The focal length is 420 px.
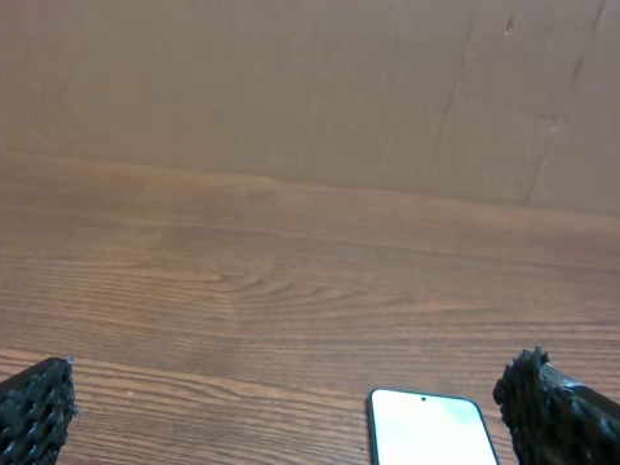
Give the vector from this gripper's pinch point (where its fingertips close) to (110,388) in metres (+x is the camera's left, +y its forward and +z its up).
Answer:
(0.127, 0.180, -0.072)

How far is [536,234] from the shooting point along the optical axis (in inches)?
21.65

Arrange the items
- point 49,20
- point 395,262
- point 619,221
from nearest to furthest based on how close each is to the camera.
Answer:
point 395,262
point 49,20
point 619,221

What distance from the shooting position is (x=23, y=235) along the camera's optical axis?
0.416 meters

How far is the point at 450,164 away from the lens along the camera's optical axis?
1.999ft

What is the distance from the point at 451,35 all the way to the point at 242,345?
17.69 inches

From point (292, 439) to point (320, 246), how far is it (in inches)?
9.24

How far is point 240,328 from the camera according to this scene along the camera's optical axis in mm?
340

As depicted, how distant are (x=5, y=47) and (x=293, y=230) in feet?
1.543

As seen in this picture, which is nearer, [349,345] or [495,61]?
[349,345]

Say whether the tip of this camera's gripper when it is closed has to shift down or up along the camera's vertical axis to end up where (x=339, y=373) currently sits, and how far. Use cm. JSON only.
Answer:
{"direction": "down", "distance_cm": 7.1}

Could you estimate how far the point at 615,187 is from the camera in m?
0.625

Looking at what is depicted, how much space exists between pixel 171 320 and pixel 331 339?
0.132 meters

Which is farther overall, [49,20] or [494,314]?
[49,20]

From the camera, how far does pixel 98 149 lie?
0.605m

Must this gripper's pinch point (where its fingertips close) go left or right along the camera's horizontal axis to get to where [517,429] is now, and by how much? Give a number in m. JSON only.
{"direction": "right", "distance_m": 0.051}

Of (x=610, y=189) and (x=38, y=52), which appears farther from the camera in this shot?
(x=610, y=189)

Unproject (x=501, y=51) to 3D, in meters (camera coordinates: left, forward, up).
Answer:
(-0.237, 0.538, 0.225)

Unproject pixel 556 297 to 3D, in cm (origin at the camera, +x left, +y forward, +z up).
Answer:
(-24.2, 43.3, -6.5)

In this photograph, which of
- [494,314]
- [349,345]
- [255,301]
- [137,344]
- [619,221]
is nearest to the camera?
[137,344]

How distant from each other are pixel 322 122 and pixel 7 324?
1.426 feet

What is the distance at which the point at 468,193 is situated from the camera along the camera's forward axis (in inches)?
24.80

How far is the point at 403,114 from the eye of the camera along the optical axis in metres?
0.576

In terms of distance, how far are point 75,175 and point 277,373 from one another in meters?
0.433

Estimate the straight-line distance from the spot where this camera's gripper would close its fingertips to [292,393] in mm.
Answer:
213

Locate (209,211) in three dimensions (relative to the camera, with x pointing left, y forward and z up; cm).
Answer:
(12.3, 50.5, 2.6)

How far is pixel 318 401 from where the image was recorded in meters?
0.289
